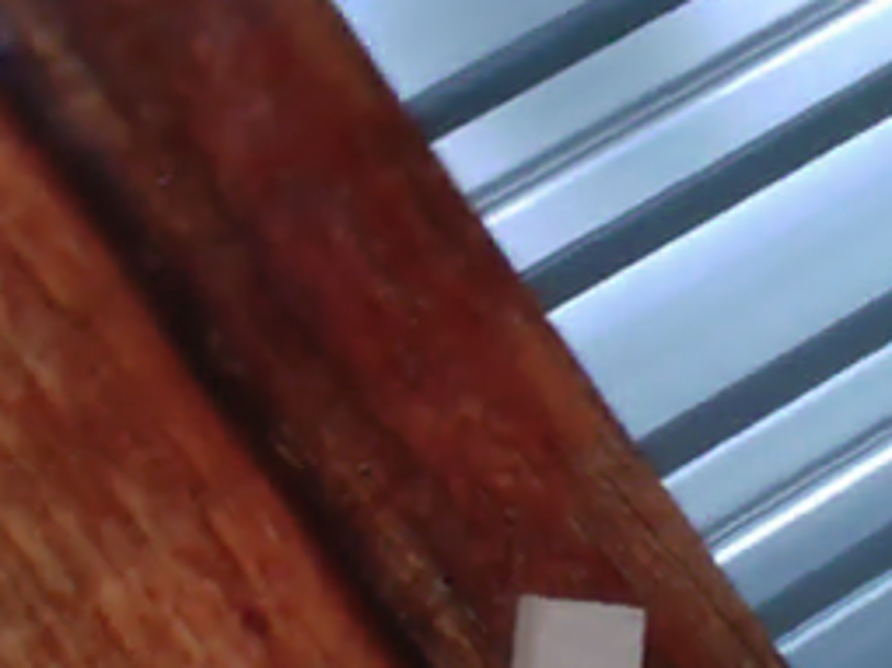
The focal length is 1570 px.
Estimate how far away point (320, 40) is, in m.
0.302
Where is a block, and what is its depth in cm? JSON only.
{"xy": [578, 638], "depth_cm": 28.2}
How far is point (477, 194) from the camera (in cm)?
30.5
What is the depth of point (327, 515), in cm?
29.6
